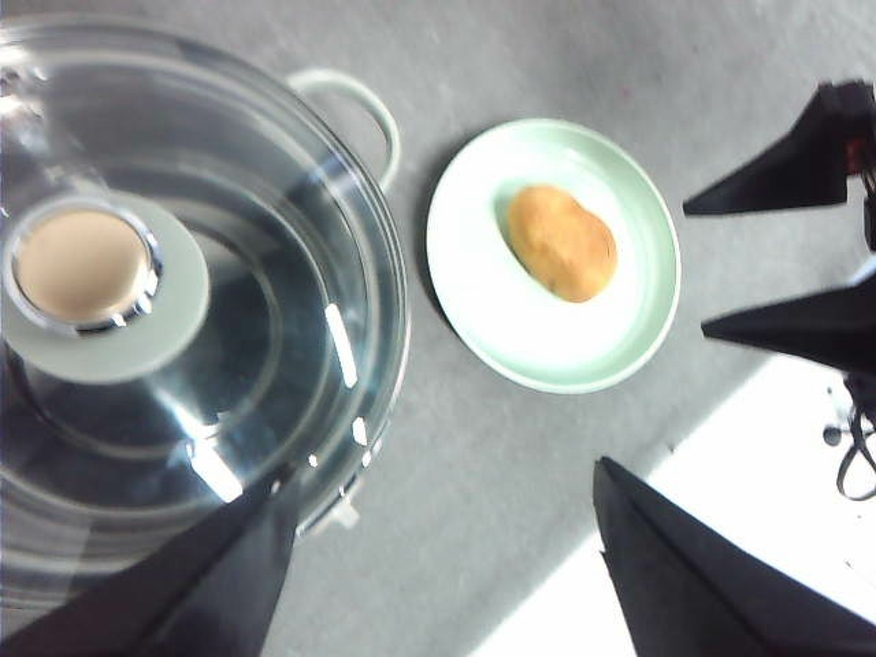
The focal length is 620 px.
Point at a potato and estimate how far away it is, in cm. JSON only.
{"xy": [561, 240], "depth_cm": 43.6}
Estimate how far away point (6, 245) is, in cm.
19.7
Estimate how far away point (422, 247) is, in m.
0.451
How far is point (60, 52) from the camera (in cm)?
25.9
